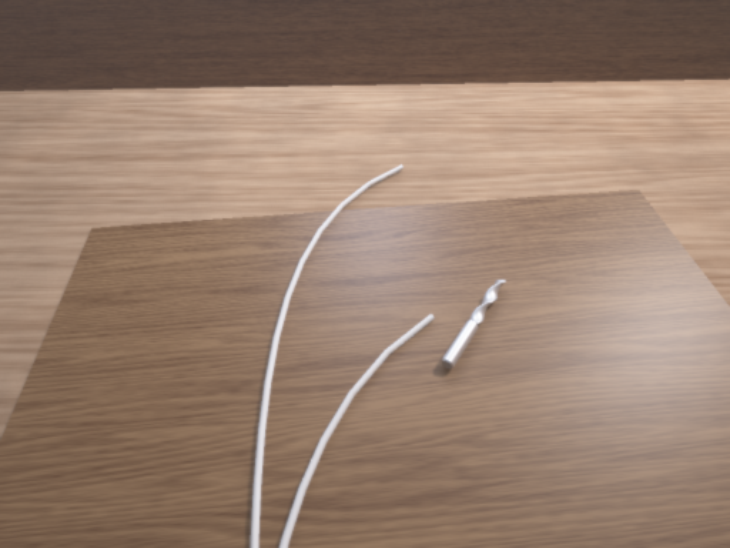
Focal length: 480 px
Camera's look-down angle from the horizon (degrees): 48
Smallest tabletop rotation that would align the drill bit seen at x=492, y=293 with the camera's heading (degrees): 35
